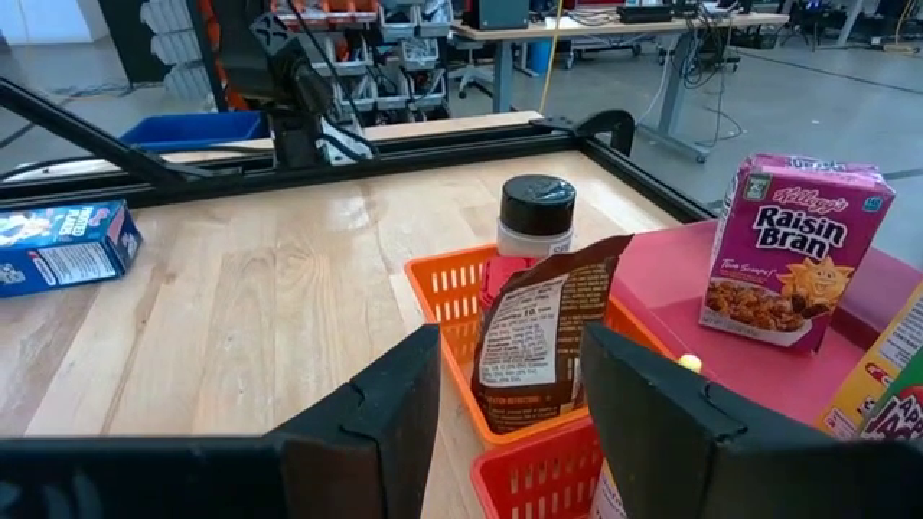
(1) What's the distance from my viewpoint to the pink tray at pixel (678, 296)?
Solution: 14.4 in
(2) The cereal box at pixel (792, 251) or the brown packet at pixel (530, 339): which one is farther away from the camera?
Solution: the cereal box
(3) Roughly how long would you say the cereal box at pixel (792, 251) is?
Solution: 4.9 in
